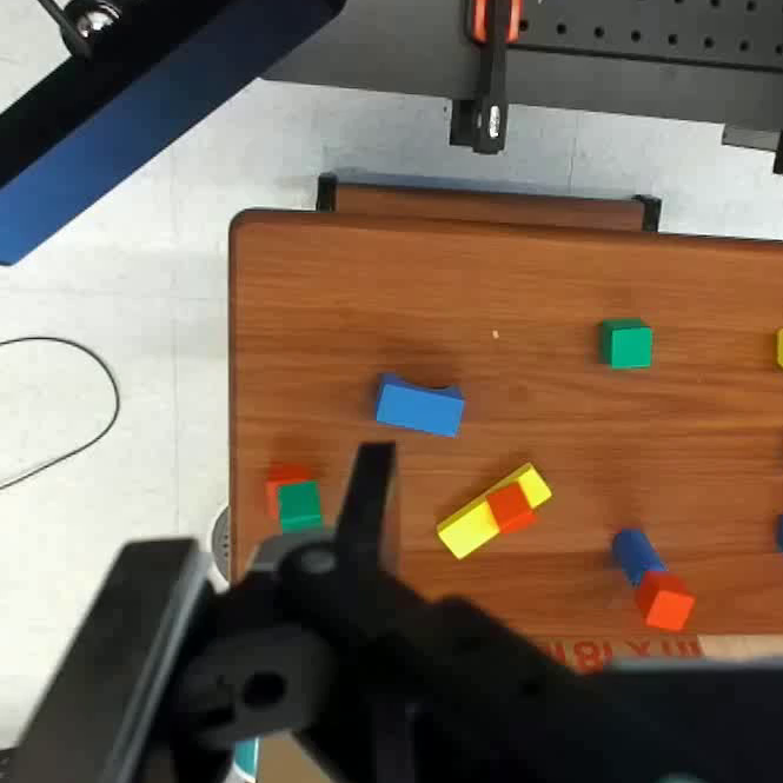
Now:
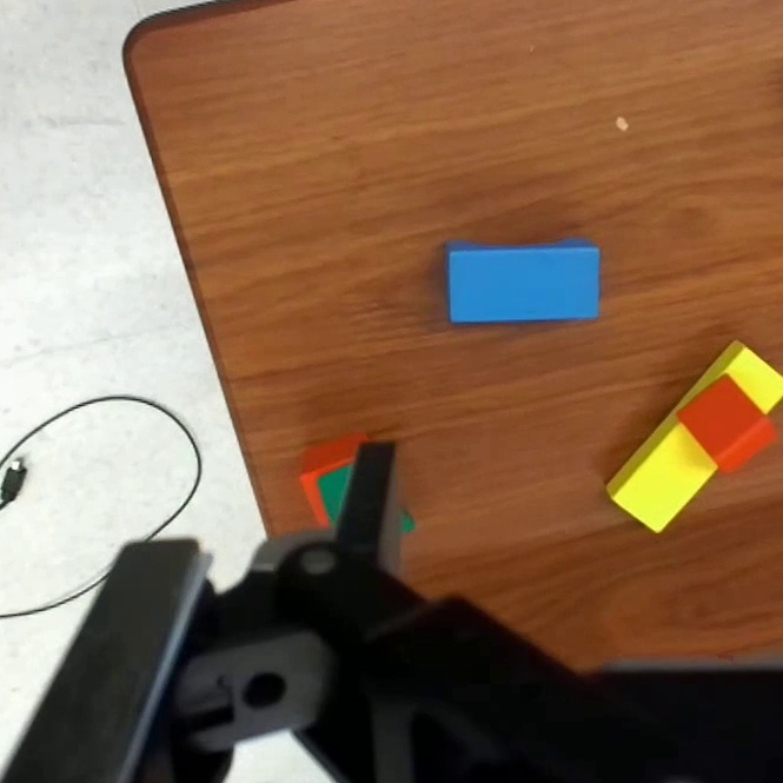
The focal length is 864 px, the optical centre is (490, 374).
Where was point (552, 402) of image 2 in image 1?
[419, 471]
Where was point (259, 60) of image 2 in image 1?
[307, 253]
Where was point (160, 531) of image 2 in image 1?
[68, 461]
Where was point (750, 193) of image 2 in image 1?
[555, 387]
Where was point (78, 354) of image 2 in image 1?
[37, 296]
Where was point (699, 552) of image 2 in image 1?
[478, 575]
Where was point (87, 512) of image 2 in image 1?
[6, 427]
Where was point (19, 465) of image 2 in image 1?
out of view
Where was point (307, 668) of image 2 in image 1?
on the gripper
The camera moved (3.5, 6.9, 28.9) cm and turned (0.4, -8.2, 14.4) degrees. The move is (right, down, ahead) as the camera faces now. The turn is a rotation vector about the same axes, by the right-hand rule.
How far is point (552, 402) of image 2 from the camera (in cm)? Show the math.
Match in image 1: (419, 471)
Lens distortion: small
Without the rotation = (419, 471) rotated by (-0.4, 8.2, -14.4) degrees = (569, 476)
Disparity in y = 476 − 402 = 74 px
Pixels from centre = 476 − 374 = 102 px
Depth = (focal length × move down − pixels from centre × move ahead) ÷ disparity = (864 × 6.9 − 102 × 28.9) ÷ 74 = (5961.6 − 2947.8) ÷ 74 = 3013.8 ÷ 74 = 40.7 cm
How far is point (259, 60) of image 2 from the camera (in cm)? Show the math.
Match in image 1: (307, 253)
Lens distortion: small
Without the rotation = (307, 253) rotated by (-0.4, 8.2, -14.4) degrees = (409, 295)
Disparity in y = 295 − 60 = 235 px
Pixels from centre = 295 − 374 = -79 px
Depth = (focal length × move down − pixels from centre × move ahead) ÷ disparity = (864 × 6.9 − (-79) × 28.9) ÷ 235 = (5961.6 − (-2283.1)) ÷ 235 = 8244.7 ÷ 235 = 35.1 cm
